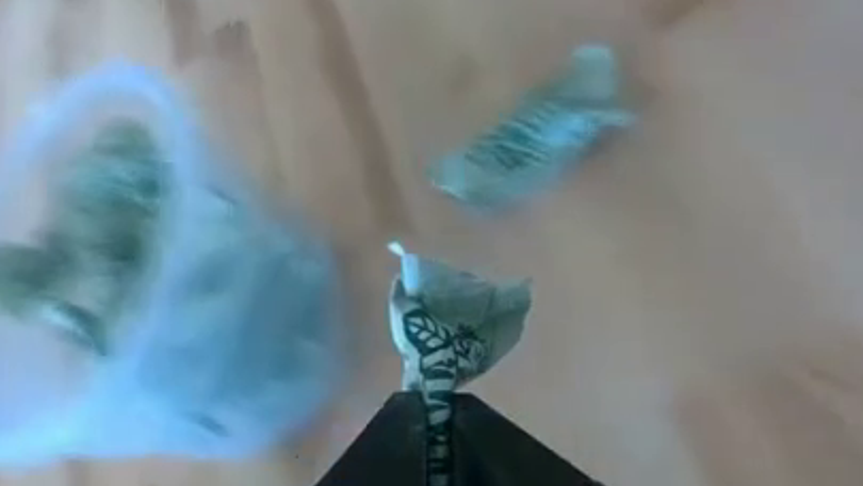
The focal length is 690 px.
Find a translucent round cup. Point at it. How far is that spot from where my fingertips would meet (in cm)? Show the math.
Where the fingertips would meet: at (436, 424), depth ~ 11.0 cm
Translucent round cup: at (212, 380), depth ~ 16.7 cm
Forward = object depth - fingertip depth = 16.7 - 11.0 = 5.7 cm
Right of the fingertips ~ -4.9 cm
Down from the fingertips ~ 0.0 cm
Total distance = sqrt(forward**2 + right**2 + down**2) = sqrt(5.7**2 + (-4.9)**2 + 0.0**2) = 7.5 cm
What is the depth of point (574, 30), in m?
0.206
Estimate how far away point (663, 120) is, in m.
0.181
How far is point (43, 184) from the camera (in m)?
0.201
